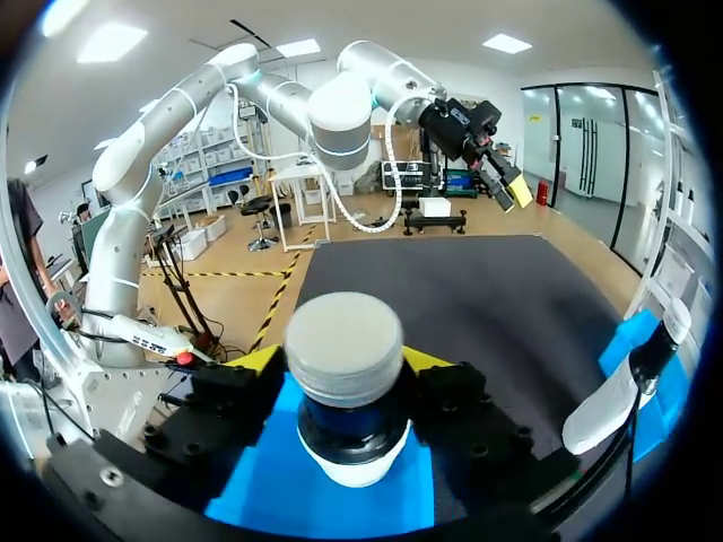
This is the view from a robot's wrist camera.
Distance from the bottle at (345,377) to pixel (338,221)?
2.86 meters
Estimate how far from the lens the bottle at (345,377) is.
0.07 meters
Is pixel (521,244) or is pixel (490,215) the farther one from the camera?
pixel (490,215)
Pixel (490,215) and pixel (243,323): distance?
3.16 meters
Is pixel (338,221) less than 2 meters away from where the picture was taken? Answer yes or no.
no
